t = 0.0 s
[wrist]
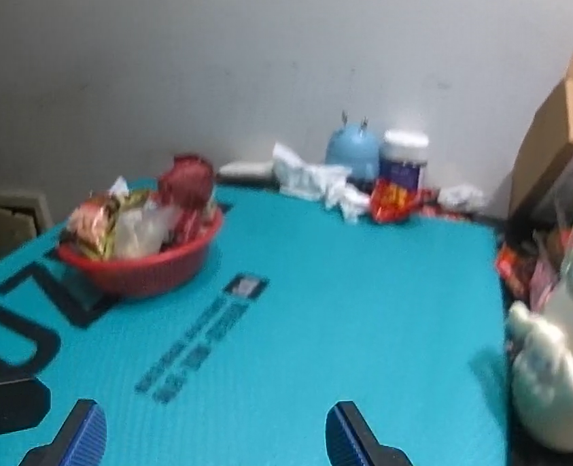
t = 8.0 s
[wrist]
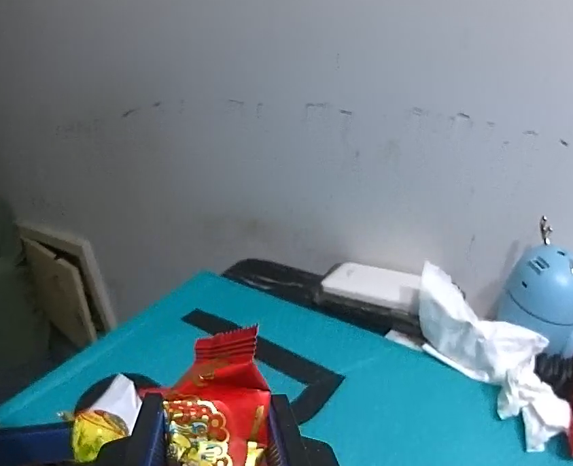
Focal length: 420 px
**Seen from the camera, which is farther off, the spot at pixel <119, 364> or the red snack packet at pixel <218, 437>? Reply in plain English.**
The spot at pixel <119, 364>.

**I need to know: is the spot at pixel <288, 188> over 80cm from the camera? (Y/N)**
N.

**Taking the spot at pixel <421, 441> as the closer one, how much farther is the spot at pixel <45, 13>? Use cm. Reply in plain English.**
31.3cm more distance.

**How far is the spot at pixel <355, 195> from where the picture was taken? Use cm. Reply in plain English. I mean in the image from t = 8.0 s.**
Looks like 43.7cm.

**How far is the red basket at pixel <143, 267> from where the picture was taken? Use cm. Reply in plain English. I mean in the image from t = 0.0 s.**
Looks like 35.7cm.

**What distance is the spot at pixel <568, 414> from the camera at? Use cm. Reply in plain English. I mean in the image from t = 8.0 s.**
The spot at pixel <568, 414> sits about 24.0cm away.

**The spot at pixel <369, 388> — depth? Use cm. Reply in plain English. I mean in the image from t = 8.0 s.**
31.5cm from the camera.

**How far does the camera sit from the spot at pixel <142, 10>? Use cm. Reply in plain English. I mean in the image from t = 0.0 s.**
Maybe 66.7cm.

